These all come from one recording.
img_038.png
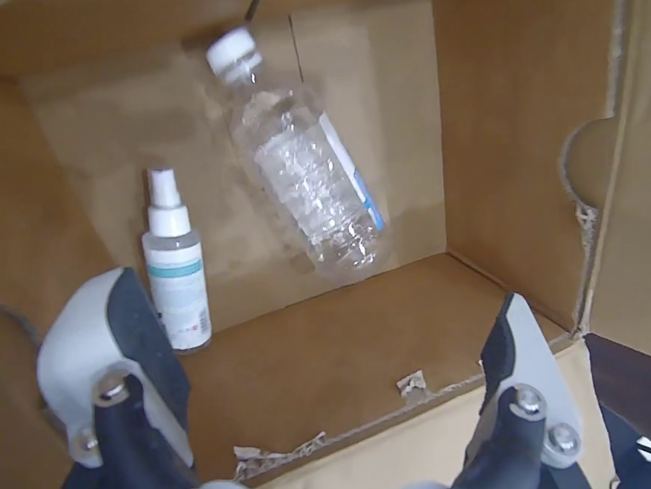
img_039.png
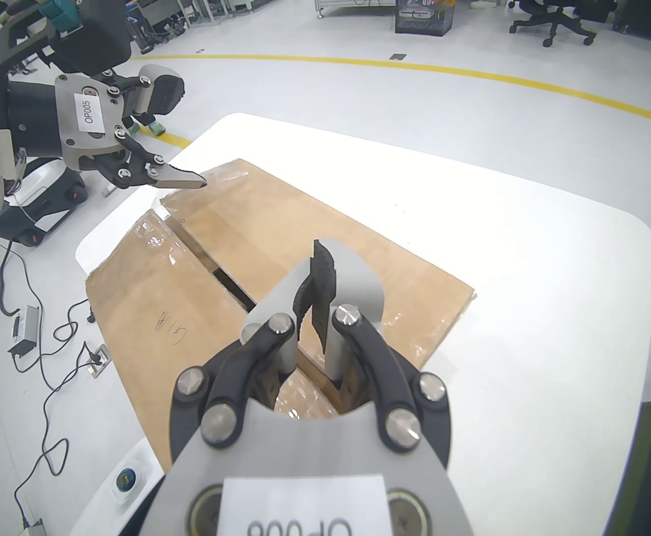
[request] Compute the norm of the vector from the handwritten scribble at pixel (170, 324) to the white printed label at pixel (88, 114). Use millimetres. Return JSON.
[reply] {"estimate_mm": 188}
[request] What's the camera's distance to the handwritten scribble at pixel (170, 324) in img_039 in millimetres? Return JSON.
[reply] {"estimate_mm": 206}
